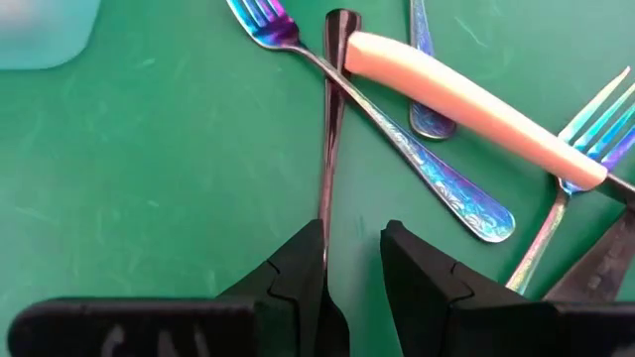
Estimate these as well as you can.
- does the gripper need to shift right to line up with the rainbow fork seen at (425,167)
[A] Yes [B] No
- [A]
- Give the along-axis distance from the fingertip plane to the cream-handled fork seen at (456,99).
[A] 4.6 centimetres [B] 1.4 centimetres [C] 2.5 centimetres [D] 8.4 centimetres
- [C]
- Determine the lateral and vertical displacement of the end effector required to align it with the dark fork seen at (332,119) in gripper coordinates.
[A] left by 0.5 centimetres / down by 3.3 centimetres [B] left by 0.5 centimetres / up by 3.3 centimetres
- [B]
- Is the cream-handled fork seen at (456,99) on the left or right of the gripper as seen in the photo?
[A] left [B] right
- [B]
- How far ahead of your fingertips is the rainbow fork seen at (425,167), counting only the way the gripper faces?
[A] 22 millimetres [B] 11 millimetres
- [A]
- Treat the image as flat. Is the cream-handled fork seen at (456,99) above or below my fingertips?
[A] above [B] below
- [A]
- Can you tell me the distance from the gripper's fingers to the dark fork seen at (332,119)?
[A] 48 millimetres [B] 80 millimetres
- [A]
